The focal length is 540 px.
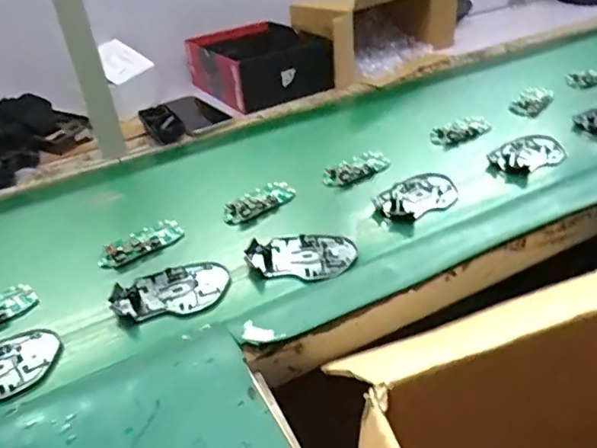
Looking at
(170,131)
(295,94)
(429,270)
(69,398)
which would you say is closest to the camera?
(69,398)

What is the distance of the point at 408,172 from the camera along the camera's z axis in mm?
719

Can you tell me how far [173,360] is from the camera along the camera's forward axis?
477mm

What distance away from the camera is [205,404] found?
0.435m

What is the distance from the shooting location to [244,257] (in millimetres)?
585

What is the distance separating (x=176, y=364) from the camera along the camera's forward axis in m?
0.472

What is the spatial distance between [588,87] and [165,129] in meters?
0.703

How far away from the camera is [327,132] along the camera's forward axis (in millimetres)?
847

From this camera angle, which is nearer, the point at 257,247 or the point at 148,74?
the point at 257,247

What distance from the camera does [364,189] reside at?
700mm

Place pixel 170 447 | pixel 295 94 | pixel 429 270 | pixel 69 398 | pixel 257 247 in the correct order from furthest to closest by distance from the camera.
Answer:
pixel 295 94, pixel 257 247, pixel 429 270, pixel 69 398, pixel 170 447

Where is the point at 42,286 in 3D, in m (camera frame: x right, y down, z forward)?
(-0.324, 0.078, 0.683)

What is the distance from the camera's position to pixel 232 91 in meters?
0.942

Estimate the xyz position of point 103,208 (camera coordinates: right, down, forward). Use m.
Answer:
(-0.270, -0.022, 0.746)

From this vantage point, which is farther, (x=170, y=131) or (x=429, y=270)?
(x=170, y=131)

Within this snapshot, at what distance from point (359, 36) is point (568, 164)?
54.5cm

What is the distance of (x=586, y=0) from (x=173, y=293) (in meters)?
1.404

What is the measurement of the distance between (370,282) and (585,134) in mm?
443

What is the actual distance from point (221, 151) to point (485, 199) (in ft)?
1.271

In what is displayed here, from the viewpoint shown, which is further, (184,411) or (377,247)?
(377,247)

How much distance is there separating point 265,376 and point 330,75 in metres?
0.637

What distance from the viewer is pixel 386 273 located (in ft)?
1.810

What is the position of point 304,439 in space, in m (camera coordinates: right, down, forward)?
(0.005, 0.198, 0.498)
